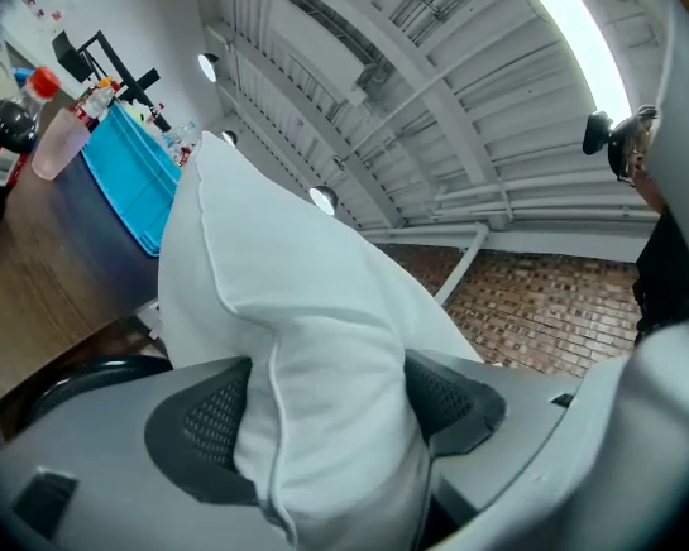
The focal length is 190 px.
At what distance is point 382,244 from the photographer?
3450 millimetres

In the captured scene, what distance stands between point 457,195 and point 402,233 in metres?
1.271

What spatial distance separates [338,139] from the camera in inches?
106.16

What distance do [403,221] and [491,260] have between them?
82.20 inches

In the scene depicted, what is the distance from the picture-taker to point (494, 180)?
1.509 m

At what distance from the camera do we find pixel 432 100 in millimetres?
1148

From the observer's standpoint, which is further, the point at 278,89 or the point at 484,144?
the point at 278,89

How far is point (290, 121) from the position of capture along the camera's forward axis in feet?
10.653

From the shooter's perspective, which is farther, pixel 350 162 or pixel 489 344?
pixel 350 162

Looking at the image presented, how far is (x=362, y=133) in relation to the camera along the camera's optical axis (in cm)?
240.1

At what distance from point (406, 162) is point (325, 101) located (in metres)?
1.647

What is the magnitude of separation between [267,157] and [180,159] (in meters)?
4.796

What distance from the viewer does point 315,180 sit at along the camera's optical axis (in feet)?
14.495

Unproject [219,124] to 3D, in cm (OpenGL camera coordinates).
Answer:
(-352.6, 418.6, -374.5)

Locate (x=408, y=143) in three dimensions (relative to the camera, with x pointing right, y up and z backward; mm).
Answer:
(822, 1621, -1978)

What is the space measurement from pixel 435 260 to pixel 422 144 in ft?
4.723

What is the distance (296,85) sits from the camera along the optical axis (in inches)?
87.49

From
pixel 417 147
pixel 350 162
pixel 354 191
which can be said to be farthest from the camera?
pixel 354 191

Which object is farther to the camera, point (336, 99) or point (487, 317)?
point (336, 99)

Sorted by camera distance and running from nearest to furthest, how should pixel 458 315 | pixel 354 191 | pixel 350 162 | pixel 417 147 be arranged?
pixel 458 315
pixel 417 147
pixel 350 162
pixel 354 191

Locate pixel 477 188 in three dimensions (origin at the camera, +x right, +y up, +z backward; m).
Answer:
(1.278, 0.794, -1.501)

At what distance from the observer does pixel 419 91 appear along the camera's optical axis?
107.8 centimetres

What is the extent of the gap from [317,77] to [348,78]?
0.567 metres
